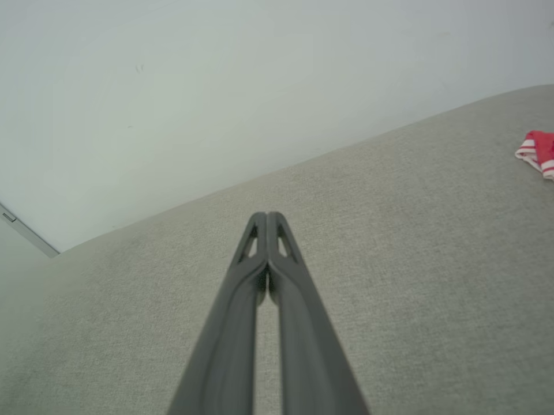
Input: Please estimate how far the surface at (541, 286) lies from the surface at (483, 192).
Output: Approximately 0.104 meters.
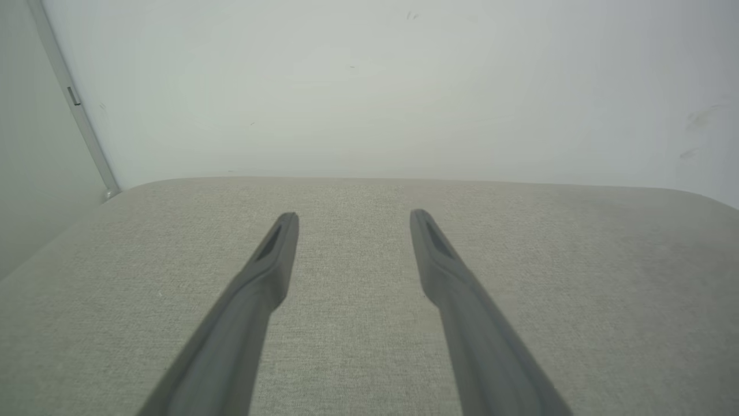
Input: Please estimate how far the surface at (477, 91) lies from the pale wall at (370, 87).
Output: Approximately 0.220 meters.
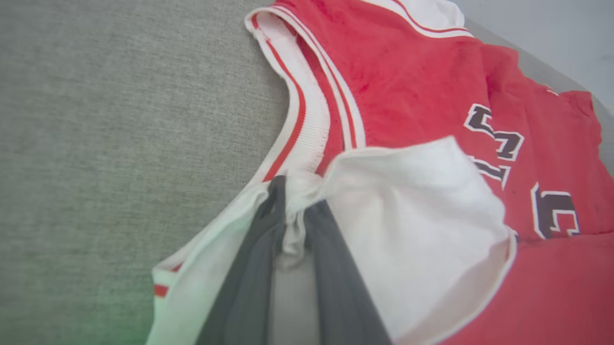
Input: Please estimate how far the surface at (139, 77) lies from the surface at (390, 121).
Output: Approximately 0.125 meters.
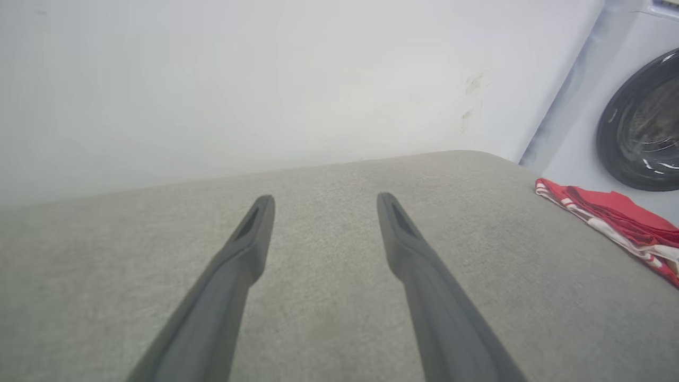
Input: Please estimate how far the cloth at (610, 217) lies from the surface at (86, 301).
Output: Approximately 0.543 meters.
